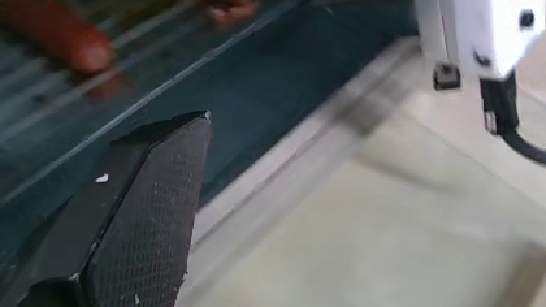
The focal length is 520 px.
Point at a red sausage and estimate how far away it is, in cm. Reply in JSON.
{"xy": [35, 16], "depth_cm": 21.1}
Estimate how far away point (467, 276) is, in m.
0.243
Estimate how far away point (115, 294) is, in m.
0.063
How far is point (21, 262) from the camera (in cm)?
5.9
